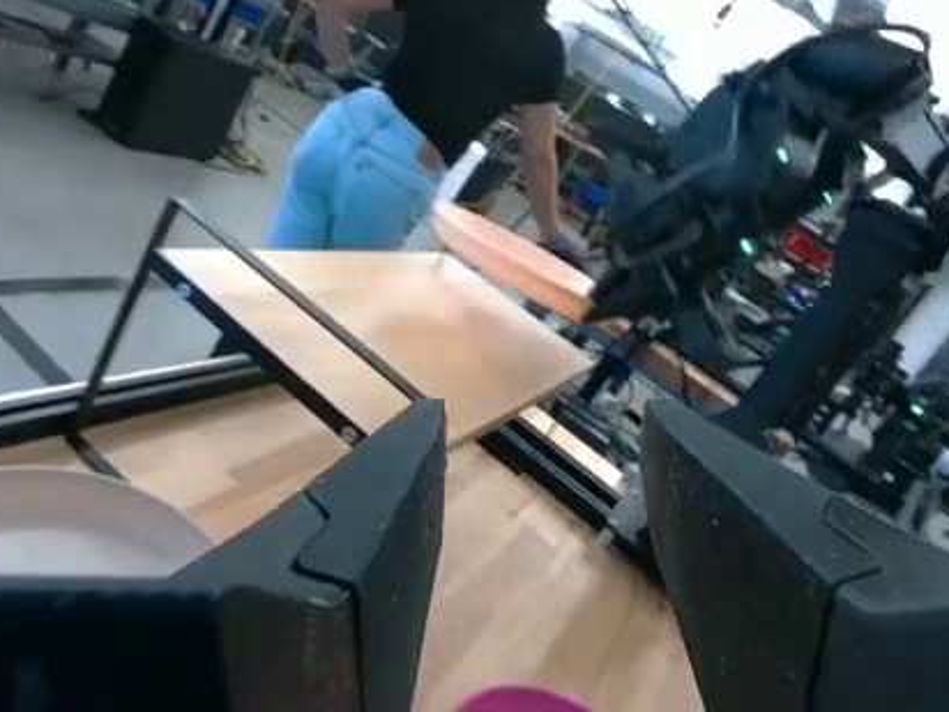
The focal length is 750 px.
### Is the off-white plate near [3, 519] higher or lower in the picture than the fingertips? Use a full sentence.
In the picture, the off-white plate near [3, 519] appears lower than the fingertips.

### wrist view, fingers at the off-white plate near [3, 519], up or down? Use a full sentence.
To line up on the off-white plate near [3, 519], the camera view shows the gripper should go down.

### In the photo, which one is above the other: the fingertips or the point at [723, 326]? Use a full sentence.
In the photo, the point at [723, 326] is above the fingertips.

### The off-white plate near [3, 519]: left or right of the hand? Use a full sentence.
To grasp the off-white plate near [3, 519], the jaws have to slide left.

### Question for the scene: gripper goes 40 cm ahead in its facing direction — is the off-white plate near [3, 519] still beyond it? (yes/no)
no

